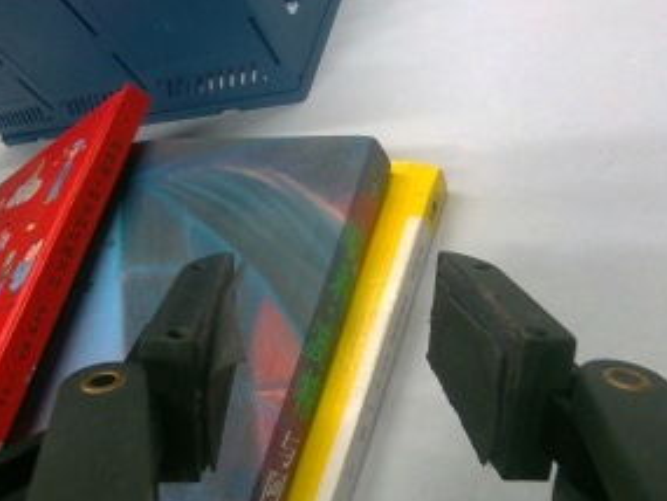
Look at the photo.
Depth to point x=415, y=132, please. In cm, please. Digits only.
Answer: 20.0
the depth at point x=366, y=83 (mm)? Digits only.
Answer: 225
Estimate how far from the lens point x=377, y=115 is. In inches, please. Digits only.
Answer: 8.4
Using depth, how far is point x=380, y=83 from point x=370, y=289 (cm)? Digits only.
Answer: 10.7
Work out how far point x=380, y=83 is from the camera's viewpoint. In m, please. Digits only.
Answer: 0.222
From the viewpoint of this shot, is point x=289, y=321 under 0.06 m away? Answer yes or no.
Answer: no
